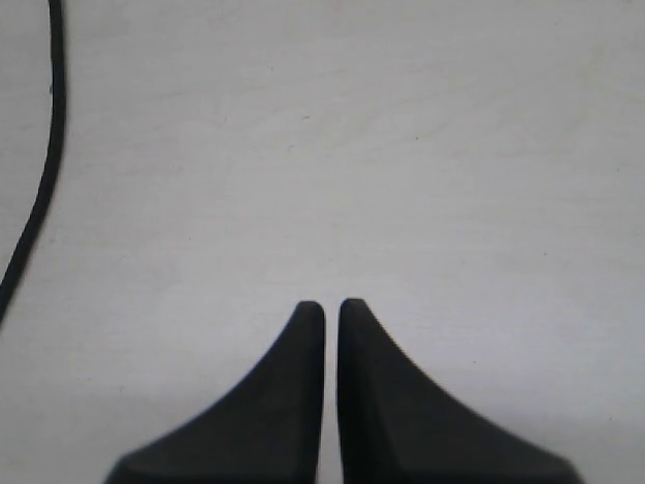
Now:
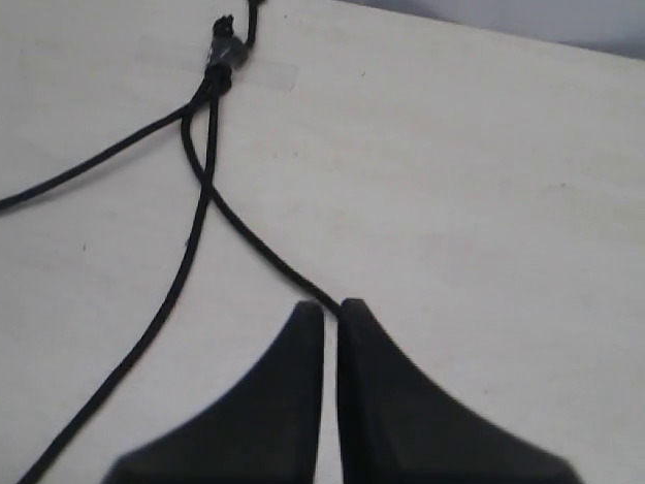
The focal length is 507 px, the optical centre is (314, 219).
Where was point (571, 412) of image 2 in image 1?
[517, 118]
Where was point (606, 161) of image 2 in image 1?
out of view
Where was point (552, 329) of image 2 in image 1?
[484, 38]
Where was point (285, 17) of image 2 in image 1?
out of view
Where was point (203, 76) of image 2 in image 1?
out of view
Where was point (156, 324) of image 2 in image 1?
[45, 174]
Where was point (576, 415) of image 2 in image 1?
[523, 120]
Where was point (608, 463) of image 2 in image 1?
[568, 158]
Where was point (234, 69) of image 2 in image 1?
out of view
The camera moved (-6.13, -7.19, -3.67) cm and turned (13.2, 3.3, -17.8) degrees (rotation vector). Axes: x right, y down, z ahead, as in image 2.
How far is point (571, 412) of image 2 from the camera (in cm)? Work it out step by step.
In image 1: (517, 118)
Lens distortion: small
With the camera's turn undone = (517, 118) rotated by (-13.2, -3.3, 17.8) degrees = (486, 296)
Disparity in y = 296 - 412 = -116 px
Pixels from centre = 296 - 219 = 77 px
Depth = (focal length · move down - pixels from centre · move ahead) / disparity = (507 · (-7.19) - 77 · (-3.67)) / (-116) = (-3645.33 - (-282.59)) / (-116) = -3362.74 / (-116) = 29.0 cm
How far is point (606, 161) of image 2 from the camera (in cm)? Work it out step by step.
In image 1: out of view, so can't triangulate
Estimated depth ≈ 40.3 cm
